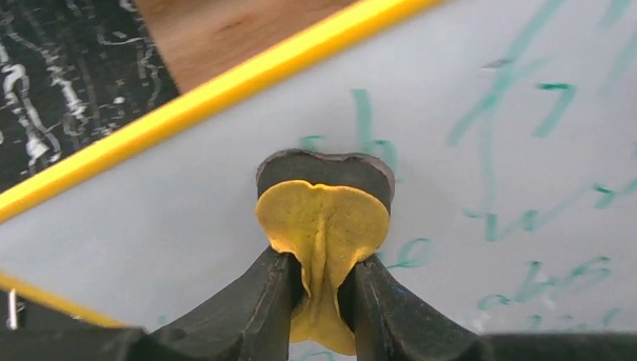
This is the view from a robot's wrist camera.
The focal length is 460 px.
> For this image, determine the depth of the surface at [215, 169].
0.130 metres.
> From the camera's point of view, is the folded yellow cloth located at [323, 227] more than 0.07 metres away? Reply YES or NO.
YES.
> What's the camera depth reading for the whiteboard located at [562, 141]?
0.130 metres.
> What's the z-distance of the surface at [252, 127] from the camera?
0.121 metres.
